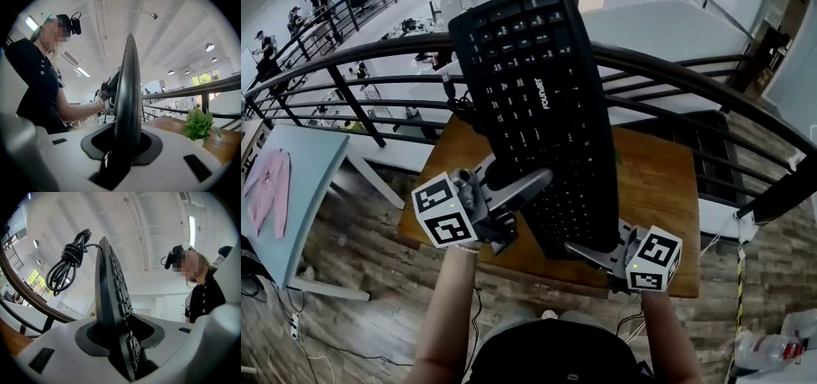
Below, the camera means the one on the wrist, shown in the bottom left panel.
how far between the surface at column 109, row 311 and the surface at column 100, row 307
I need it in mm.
16 mm
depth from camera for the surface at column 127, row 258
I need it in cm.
250.9 cm
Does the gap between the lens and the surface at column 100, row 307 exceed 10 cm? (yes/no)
no
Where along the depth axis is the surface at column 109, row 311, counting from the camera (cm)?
7.6 cm
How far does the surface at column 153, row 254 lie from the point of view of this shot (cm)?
197.6 cm
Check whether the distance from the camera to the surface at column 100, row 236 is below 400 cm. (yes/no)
yes
